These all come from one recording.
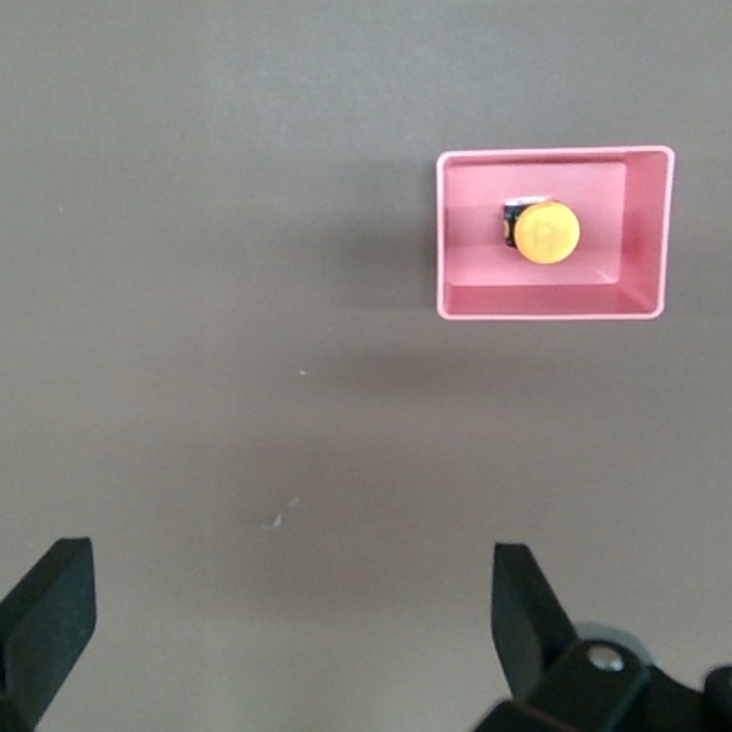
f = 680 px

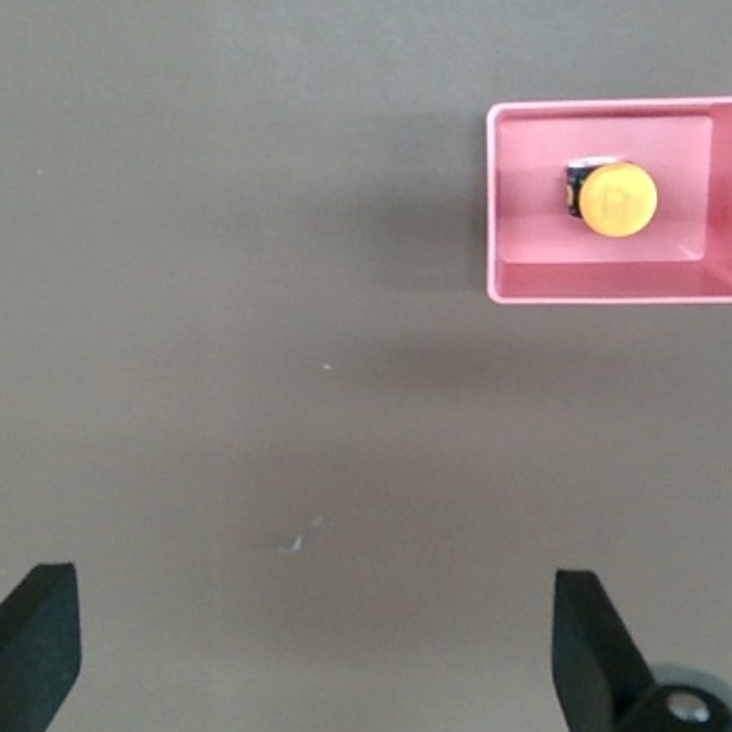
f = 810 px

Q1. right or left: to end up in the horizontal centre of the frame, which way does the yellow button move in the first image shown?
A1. left

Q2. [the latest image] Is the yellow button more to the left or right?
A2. right

